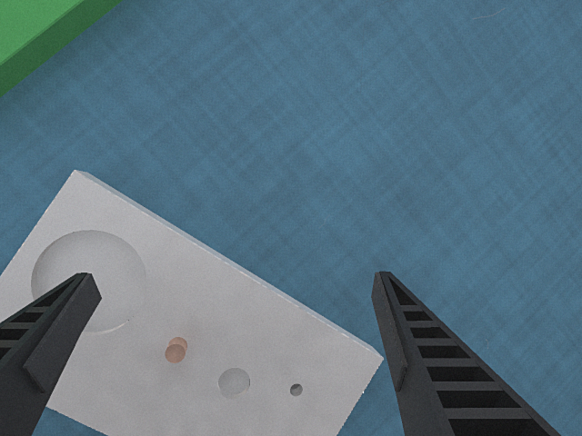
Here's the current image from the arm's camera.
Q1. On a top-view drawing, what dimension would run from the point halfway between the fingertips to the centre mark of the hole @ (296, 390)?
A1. Roughly 0.060 metres.

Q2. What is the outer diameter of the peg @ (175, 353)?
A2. Roughly 0.008 metres.

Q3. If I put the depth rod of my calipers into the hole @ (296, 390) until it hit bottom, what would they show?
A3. Roughly 0.006 metres.

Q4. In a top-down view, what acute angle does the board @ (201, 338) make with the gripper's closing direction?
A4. Roughly 34 degrees.

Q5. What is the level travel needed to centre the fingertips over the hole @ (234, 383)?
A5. Roughly 0.048 metres.

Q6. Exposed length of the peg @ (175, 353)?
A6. Roughly 0.007 metres.

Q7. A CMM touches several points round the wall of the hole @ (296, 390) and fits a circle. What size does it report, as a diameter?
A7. Roughly 0.006 metres.

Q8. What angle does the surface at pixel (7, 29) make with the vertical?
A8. Roughly 90 degrees.

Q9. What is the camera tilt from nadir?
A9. Roughly 11 degrees.

